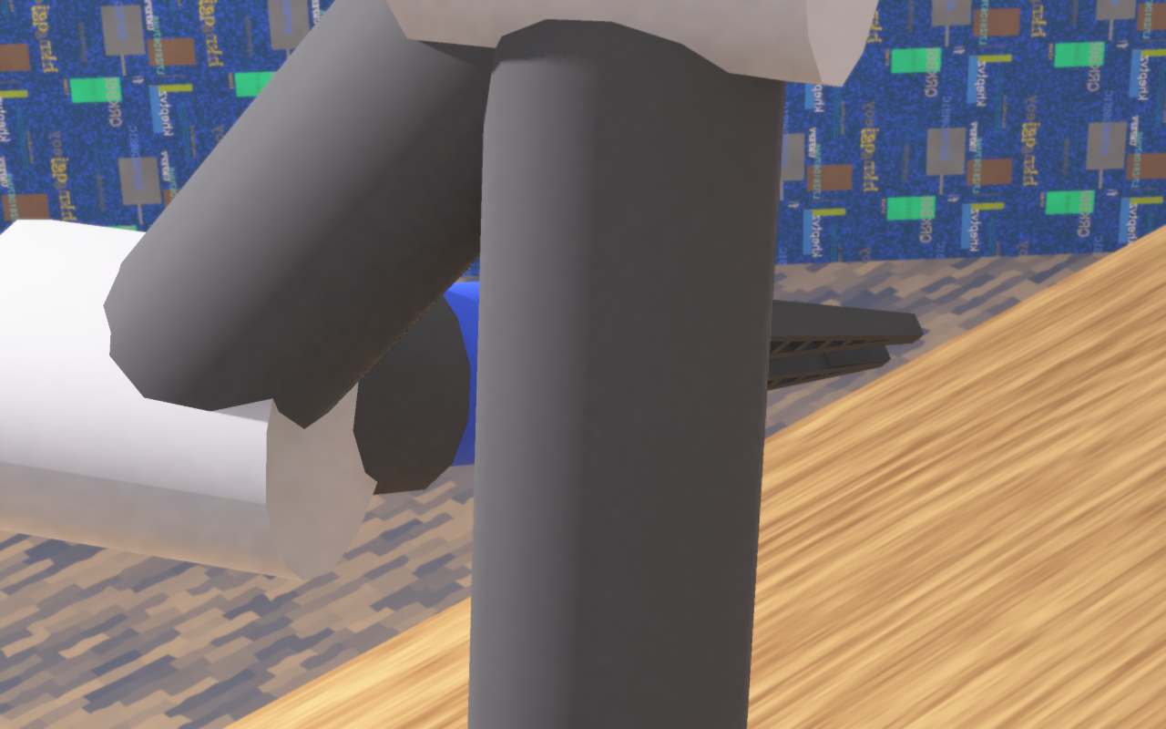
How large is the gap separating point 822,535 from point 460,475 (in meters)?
1.77

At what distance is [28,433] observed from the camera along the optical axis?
0.67 meters

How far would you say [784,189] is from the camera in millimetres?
3402

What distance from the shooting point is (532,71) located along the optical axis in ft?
1.79

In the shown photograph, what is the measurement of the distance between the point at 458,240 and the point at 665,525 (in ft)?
0.27

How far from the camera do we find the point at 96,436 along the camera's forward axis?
661 mm

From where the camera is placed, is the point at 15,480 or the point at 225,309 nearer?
the point at 225,309

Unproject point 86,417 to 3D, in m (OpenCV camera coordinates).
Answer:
(-0.116, 0.012, 0.660)

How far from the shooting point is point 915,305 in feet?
10.98

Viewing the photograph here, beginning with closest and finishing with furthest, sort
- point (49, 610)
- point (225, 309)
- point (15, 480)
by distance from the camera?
1. point (225, 309)
2. point (15, 480)
3. point (49, 610)

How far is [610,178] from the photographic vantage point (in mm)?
545

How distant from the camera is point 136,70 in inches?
130.01

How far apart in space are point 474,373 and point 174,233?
114mm

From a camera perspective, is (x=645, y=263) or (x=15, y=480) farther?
(x=15, y=480)

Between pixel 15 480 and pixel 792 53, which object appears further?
pixel 15 480

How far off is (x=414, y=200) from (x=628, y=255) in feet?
0.20

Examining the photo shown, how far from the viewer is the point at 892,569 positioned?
49.25 inches

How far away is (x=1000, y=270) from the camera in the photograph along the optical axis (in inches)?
134.76

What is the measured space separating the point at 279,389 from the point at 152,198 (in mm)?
2781

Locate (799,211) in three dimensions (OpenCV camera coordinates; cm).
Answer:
(26.1, -18.4, 341.7)

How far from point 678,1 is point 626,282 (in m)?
0.06

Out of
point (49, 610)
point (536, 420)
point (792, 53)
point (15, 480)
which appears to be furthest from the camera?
point (49, 610)

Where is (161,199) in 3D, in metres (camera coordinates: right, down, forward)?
(-0.504, -0.198, 3.383)
